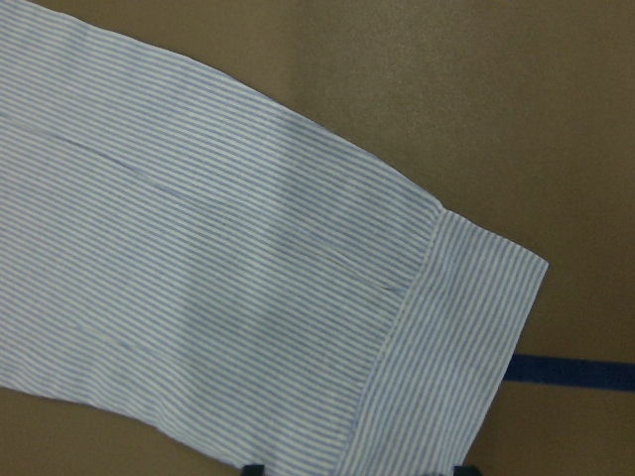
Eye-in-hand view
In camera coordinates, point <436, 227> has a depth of 0.175m.
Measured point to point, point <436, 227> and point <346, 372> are 0.064m apart.
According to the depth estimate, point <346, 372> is 0.170m from the camera.
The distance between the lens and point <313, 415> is 0.167m.
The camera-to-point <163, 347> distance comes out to 0.179m.
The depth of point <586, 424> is 0.165m.
